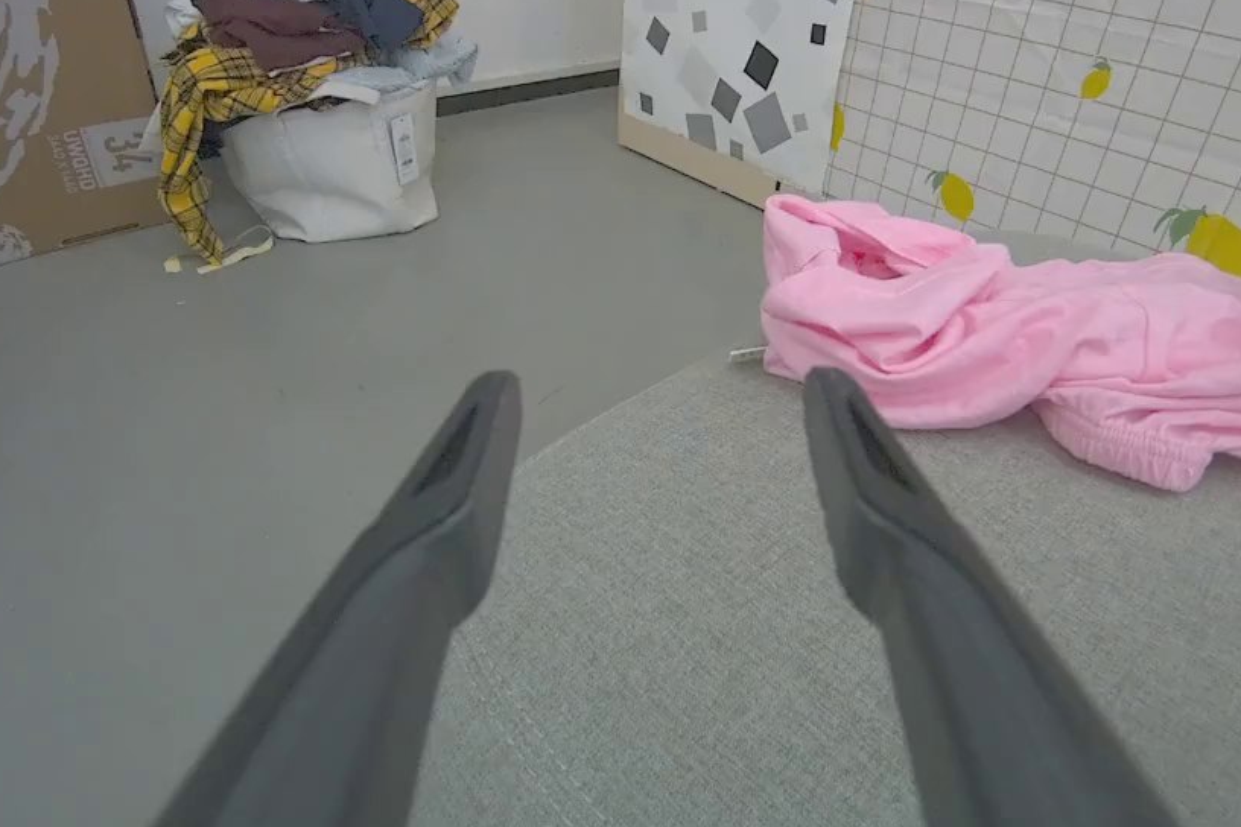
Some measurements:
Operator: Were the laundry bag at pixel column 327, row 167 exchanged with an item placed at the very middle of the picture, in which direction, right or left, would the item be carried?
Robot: Left
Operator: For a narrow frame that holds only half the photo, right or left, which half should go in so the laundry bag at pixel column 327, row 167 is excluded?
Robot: Right
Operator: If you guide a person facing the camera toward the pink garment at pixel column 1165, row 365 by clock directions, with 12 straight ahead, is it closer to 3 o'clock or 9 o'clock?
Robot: 9 o'clock
